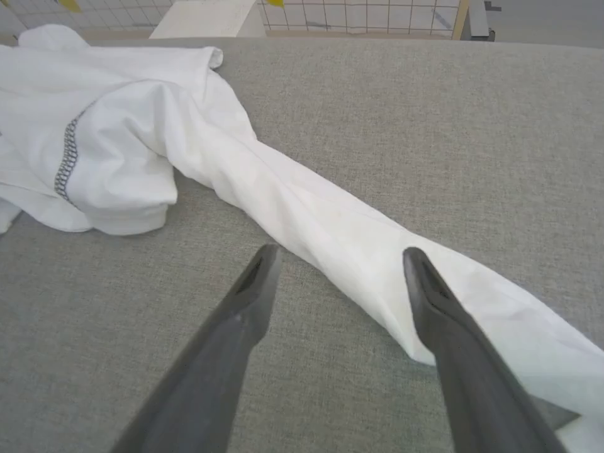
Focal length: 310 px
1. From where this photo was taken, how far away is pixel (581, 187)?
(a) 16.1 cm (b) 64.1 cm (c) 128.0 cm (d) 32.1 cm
a
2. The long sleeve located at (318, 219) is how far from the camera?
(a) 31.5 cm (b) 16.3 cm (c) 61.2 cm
b
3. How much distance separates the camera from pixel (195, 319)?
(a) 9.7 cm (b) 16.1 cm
b
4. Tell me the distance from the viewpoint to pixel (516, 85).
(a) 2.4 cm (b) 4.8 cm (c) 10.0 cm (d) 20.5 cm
d
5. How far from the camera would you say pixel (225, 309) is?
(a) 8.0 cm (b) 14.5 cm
a
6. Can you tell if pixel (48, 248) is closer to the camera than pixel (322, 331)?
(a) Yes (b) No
b
